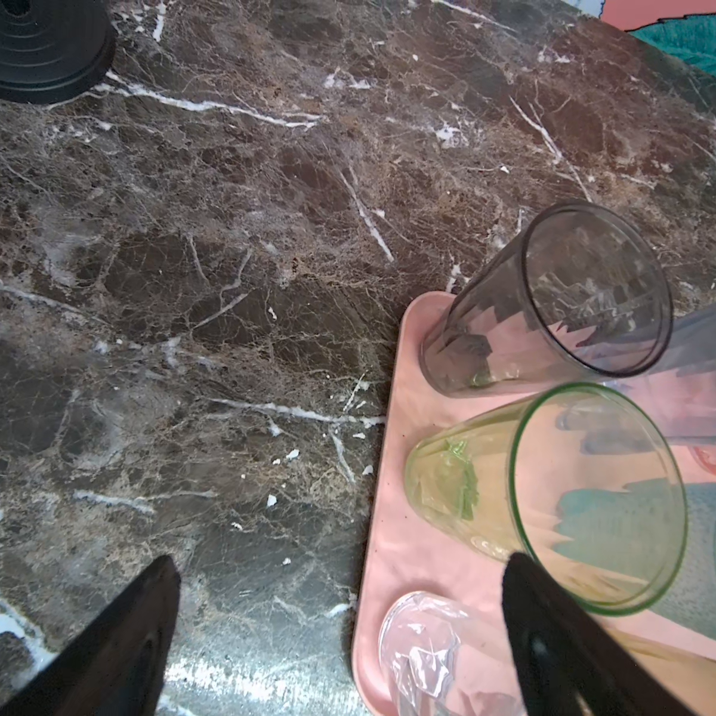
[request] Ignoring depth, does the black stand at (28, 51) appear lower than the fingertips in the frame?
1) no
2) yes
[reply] 1
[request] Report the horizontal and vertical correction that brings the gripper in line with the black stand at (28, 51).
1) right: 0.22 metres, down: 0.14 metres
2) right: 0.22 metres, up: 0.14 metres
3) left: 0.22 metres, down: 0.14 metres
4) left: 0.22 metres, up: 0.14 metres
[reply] 4
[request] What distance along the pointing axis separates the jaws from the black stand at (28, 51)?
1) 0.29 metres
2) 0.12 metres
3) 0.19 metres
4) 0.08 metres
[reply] 1
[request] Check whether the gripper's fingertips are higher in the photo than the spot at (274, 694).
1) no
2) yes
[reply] 2
